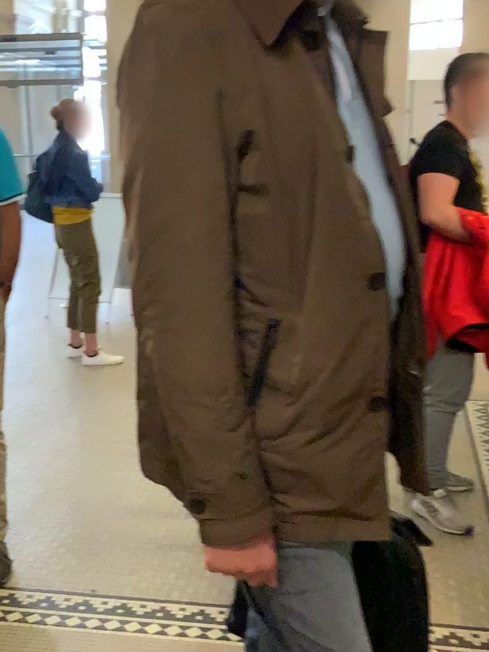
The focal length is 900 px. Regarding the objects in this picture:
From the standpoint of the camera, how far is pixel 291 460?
1.24 m

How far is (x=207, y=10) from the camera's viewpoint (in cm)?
116

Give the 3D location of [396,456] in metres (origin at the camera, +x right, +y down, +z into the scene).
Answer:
(0.24, 0.20, 1.40)

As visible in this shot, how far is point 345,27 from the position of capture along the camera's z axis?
4.31 ft

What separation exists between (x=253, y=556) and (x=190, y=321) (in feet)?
1.13

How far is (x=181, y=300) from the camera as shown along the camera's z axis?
1.15 meters

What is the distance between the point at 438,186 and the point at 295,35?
210 centimetres

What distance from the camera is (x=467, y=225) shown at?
3.23 meters

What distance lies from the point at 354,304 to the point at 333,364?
0.08 m

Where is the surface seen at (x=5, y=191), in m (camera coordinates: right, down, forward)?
(-0.78, -0.44, 2.90)

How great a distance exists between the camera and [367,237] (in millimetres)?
1217

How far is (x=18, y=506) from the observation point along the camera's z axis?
350 centimetres

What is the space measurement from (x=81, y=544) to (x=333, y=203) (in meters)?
2.28

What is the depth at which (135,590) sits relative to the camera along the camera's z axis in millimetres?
2827

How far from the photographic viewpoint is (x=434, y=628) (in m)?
2.61

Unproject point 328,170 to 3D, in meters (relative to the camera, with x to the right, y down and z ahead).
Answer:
(0.11, -0.21, 1.21)

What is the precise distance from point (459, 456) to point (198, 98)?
312 cm

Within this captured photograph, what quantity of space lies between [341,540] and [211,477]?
254 mm
